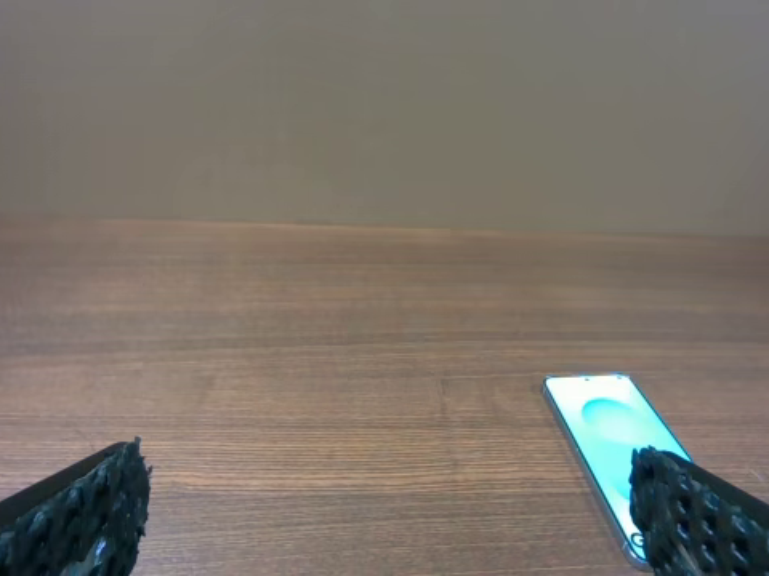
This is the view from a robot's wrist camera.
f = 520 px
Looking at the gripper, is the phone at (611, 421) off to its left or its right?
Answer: right
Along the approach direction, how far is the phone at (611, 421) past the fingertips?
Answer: 8.0 inches
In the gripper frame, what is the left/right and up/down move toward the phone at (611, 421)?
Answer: right: 5.6 inches; down: 6.4 inches
